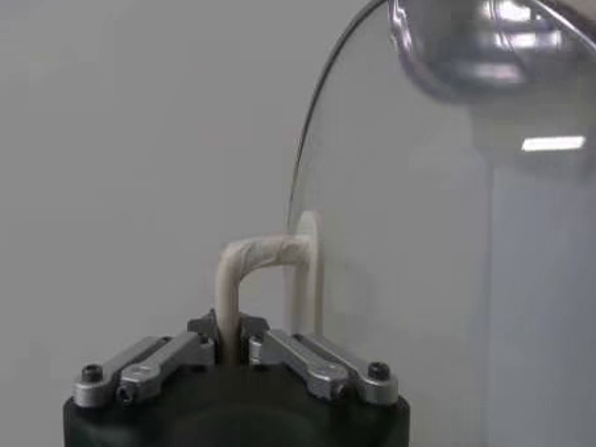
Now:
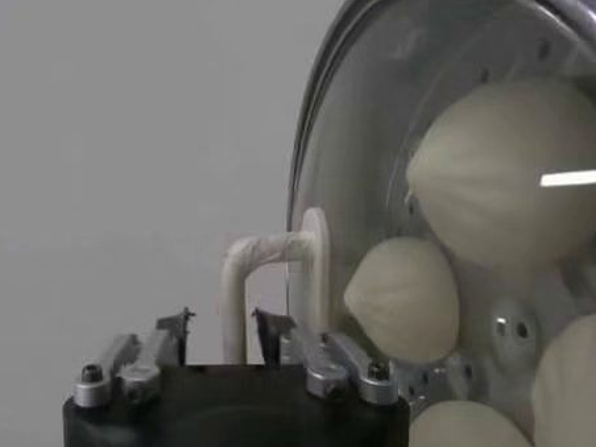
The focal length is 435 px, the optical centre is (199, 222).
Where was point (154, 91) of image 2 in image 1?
out of view
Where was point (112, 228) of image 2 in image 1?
[180, 9]
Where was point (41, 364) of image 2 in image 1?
[112, 147]
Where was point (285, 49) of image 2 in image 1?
out of view
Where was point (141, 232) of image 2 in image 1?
[209, 13]
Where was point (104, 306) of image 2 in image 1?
[172, 90]
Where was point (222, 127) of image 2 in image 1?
out of view
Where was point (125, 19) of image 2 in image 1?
out of view
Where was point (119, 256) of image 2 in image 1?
[186, 39]
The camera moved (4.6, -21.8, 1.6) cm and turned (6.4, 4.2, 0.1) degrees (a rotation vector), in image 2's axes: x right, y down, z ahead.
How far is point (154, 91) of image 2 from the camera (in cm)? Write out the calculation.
Same point in image 1: out of view, so can't triangulate
Depth by eye ≈ 54.3 cm
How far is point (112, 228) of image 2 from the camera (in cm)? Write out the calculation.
Same point in image 1: (180, 9)
Lens distortion: small
With the camera's turn undone = (180, 9) rotated by (-6.4, -4.2, -0.1) degrees = (149, 65)
Shift in y = 65 - 228 = -163 px
Pixels from centre = 65 - 222 = -157 px
Depth = (focal length · move down - pixels from centre · move ahead) / shift = (435 · (-21.8) - (-157) · 1.6) / (-163) = (-9483 - (-251.2)) / (-163) = -9231.8 / (-163) = 56.6 cm
